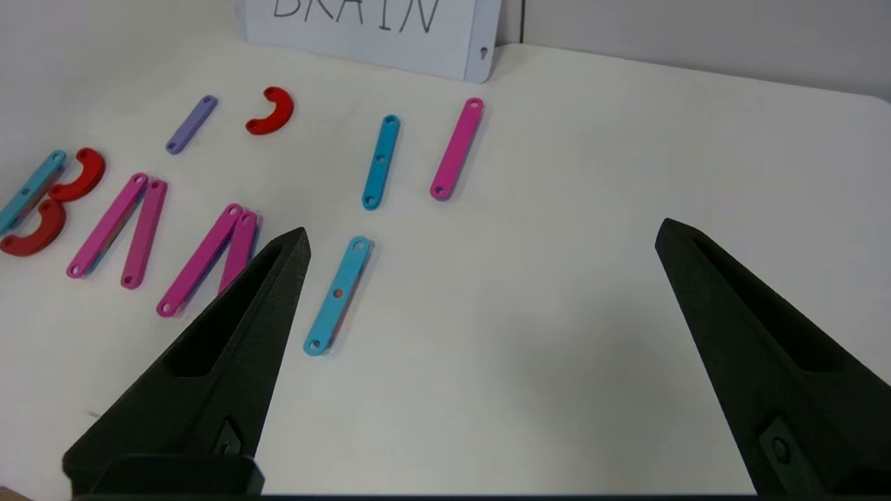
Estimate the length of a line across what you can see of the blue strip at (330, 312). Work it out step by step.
True size ≈ 11.8 cm
Opposite edges: (311, 356), (365, 238)
Apparent size = sqrt((365 - 311)^2 + (356 - 238)^2) = 130 px
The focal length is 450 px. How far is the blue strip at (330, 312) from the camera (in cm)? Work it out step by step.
Distance from the camera = focal length * true size / apparent size = 450 * 11.8 / 130 = 40.8 cm
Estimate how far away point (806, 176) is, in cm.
42.6
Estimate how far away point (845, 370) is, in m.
0.078
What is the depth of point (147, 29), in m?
0.621
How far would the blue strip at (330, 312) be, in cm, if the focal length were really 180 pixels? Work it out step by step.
Distance from the camera = focal length * true size / apparent size = 180 * 11.8 / 130 = 16.3 cm
